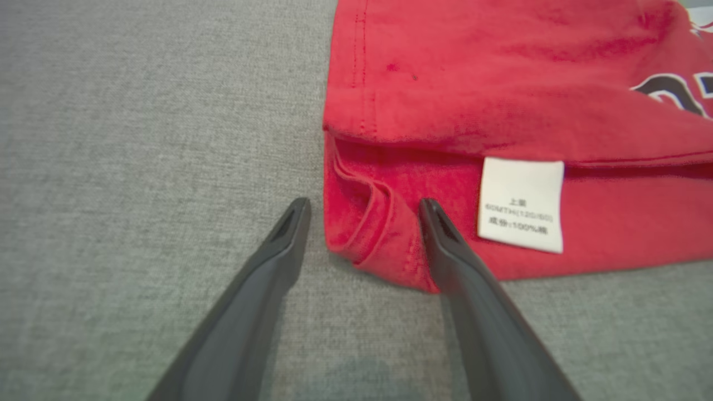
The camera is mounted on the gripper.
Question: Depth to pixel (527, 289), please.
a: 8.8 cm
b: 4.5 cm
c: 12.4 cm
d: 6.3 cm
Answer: a: 8.8 cm

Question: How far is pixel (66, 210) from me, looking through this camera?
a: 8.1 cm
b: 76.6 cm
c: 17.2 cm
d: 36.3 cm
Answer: a: 8.1 cm

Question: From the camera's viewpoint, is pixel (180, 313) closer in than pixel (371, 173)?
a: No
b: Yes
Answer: b: Yes

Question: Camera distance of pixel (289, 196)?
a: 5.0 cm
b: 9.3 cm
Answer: b: 9.3 cm

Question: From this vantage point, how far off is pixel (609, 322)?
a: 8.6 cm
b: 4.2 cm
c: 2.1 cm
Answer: a: 8.6 cm

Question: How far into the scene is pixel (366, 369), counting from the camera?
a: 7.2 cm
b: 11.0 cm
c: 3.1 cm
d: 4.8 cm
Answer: a: 7.2 cm

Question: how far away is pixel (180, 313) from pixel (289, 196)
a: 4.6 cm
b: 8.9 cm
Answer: a: 4.6 cm

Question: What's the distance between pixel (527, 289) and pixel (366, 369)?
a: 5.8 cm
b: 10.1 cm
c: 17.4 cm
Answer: a: 5.8 cm

